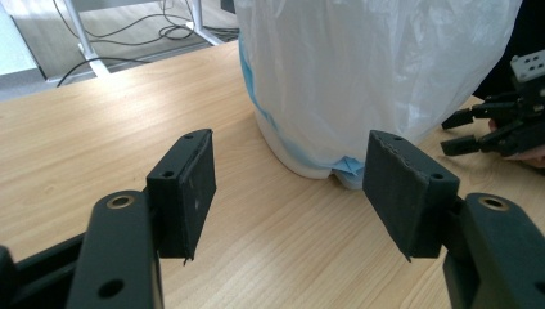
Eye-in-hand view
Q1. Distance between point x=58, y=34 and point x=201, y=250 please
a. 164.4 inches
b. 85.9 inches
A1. b

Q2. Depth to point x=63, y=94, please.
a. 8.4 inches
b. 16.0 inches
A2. b

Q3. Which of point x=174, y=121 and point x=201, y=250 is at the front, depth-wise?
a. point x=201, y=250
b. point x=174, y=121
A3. a

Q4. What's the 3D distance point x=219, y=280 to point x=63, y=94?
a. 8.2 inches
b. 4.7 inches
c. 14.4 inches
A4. c

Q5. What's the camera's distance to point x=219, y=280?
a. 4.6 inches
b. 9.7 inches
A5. b

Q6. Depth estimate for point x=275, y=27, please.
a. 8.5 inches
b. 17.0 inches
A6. a

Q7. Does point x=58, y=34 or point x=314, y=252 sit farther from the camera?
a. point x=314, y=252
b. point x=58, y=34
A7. b

